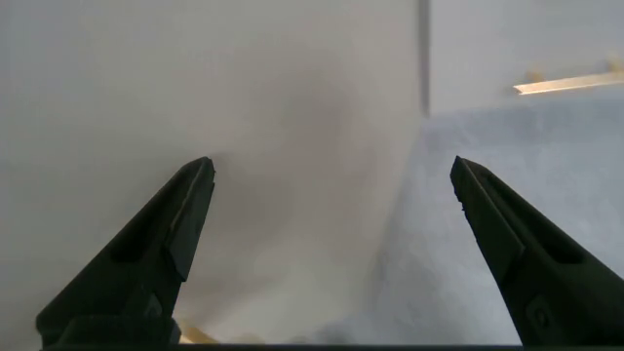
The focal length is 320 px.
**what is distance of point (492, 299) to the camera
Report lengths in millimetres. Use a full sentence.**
Seen from the camera, point (492, 299) lies at a depth of 594 mm.

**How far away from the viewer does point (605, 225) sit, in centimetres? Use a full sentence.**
From the lens, point (605, 225) is about 57.6 cm away.

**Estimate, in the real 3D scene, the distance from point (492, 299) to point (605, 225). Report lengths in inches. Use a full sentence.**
Point (492, 299) and point (605, 225) sit about 9.7 in from each other.

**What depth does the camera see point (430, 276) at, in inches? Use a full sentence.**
Point (430, 276) has a depth from the camera of 24.9 in.

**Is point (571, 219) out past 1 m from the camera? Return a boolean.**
false

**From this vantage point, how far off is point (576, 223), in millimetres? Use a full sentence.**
Seen from the camera, point (576, 223) lies at a depth of 592 mm.

